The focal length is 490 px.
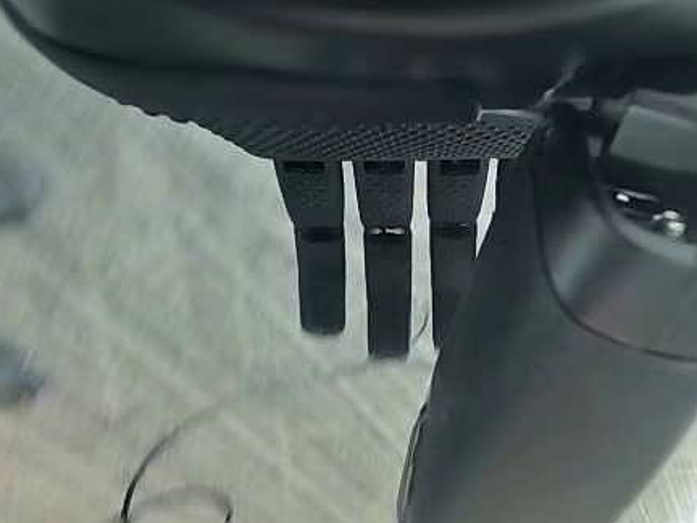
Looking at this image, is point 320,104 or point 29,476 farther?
point 29,476

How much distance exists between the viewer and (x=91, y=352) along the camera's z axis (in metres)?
0.685

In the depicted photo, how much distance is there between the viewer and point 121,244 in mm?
669

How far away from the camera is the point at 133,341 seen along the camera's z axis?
70.7 centimetres

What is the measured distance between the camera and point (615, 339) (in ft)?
0.163

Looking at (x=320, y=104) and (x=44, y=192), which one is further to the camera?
(x=44, y=192)

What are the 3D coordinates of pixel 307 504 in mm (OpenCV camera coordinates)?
(-70, 440, 928)

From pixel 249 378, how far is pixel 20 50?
509 mm

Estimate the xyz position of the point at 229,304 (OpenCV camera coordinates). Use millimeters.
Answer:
(-171, 62, 759)

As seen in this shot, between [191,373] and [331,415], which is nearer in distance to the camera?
[191,373]

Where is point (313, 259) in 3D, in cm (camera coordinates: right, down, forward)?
(-1.1, -0.1, 15.7)

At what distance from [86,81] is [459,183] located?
0.087 metres

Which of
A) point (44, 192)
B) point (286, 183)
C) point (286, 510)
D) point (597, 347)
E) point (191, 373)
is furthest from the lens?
point (286, 510)

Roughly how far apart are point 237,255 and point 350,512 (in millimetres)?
584

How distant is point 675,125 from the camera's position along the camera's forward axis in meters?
0.045

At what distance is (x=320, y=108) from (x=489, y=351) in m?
0.038

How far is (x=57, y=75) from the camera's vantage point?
0.591 m

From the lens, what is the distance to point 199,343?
29.59 inches

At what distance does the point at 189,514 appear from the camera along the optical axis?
2.663 feet

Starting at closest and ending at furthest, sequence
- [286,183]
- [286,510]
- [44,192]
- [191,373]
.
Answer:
[286,183] < [44,192] < [191,373] < [286,510]

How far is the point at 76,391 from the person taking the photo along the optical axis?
2.265 feet

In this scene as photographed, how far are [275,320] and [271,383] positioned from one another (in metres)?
0.108

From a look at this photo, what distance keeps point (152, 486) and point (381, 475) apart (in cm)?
43.6
